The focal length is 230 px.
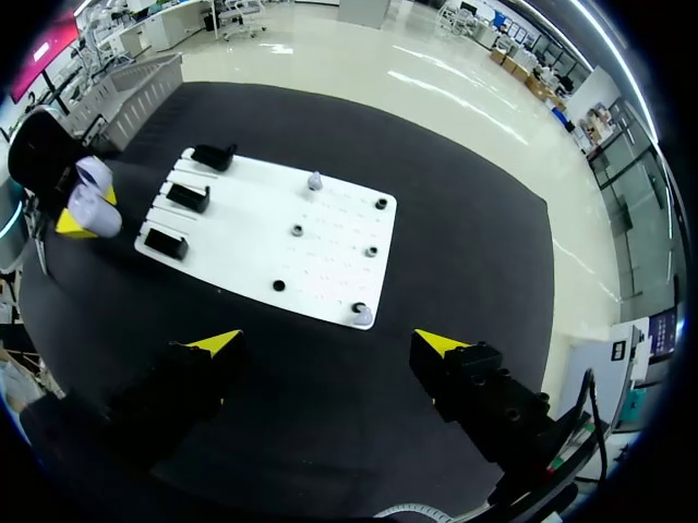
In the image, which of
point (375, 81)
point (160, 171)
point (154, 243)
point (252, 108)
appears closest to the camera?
point (154, 243)

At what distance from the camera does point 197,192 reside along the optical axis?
0.236 meters

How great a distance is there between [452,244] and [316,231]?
17.0 centimetres

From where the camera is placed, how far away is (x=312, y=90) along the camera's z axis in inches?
12.79

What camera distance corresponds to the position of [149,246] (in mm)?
191

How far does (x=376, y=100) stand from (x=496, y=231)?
29.6 centimetres

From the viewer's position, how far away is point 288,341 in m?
0.211

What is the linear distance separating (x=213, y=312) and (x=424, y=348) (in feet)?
0.657

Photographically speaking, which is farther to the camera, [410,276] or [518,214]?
[518,214]

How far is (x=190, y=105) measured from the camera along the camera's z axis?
11.32 inches

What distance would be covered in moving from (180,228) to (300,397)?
22.5 cm

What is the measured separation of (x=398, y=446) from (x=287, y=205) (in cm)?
30.7

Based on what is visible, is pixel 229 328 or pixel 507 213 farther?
pixel 507 213

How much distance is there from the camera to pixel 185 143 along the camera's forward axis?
0.262 meters

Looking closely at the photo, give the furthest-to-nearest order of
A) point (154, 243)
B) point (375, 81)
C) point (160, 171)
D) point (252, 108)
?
point (375, 81)
point (252, 108)
point (160, 171)
point (154, 243)

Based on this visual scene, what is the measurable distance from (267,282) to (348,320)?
0.088m

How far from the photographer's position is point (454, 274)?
25.7 cm

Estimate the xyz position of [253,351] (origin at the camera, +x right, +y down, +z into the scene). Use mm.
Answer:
(-81, 95, 202)

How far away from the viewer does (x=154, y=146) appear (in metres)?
0.254

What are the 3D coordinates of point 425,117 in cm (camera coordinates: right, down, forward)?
(16.6, -25.4, 34.8)

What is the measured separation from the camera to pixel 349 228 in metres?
0.249

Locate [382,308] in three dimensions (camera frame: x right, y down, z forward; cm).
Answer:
(4.8, 5.7, 23.3)

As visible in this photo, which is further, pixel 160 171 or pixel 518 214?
pixel 518 214
